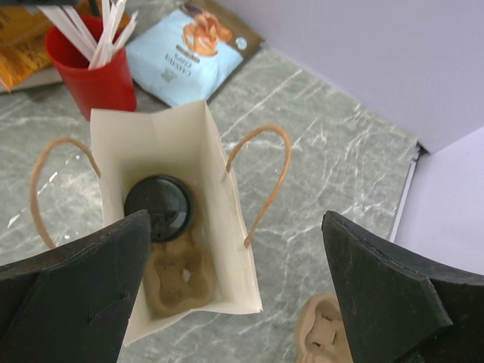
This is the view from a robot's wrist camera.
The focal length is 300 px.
Does the paper bag seen at (175,143) lie closer than 40 cm to the tips of the claw?
yes

